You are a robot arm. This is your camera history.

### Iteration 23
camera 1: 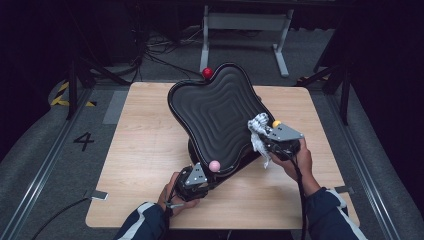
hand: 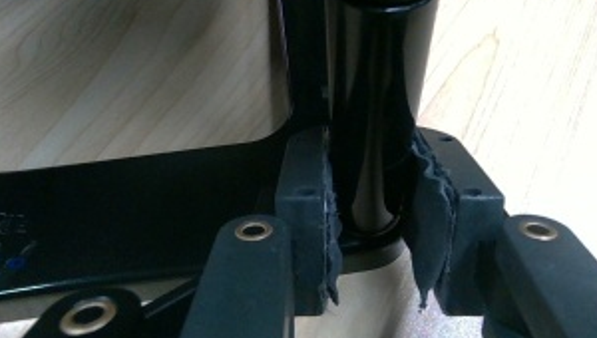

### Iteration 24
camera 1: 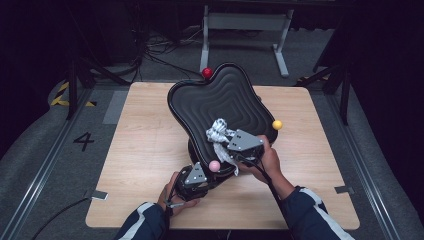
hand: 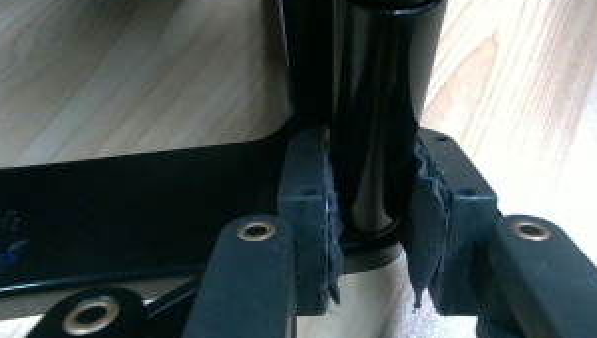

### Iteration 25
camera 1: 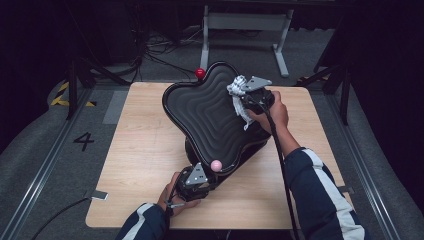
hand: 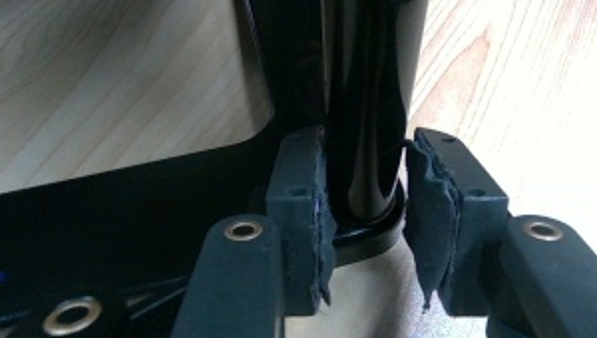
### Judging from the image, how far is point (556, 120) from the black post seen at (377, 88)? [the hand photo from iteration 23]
The actual distance between point (556, 120) and the black post seen at (377, 88) is close to 4.0 in.

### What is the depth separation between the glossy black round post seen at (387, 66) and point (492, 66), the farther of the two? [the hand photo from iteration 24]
The difference in camera distance, point (492, 66) minus the glossy black round post seen at (387, 66), is 3.6 in.

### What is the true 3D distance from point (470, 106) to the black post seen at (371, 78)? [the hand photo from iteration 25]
The distance of point (470, 106) from the black post seen at (371, 78) is about 3.4 in.

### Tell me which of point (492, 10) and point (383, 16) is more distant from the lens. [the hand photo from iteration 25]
Comparing how far point (492, 10) and point (383, 16) are from the camera, the farther is point (492, 10).

